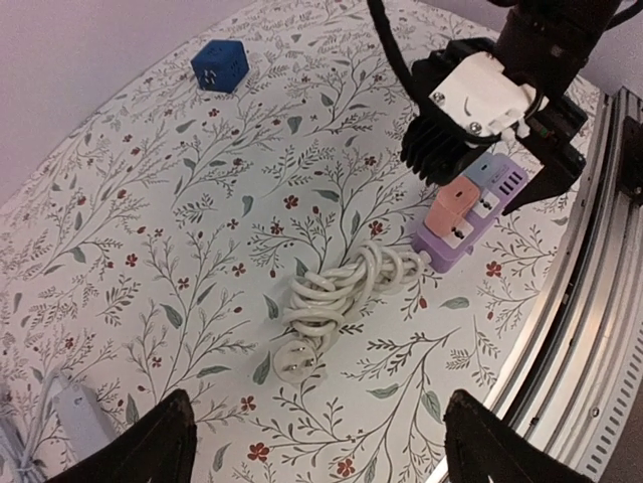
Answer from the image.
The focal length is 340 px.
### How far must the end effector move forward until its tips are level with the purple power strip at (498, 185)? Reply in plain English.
Ignoring sideways offset, the purple power strip at (498, 185) is ahead of the fingertips along the approach axis by 10.3 in.

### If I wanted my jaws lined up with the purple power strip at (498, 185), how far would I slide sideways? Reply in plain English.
The lateral shift required before the jaws line up with the purple power strip at (498, 185) is 7.5 in right.

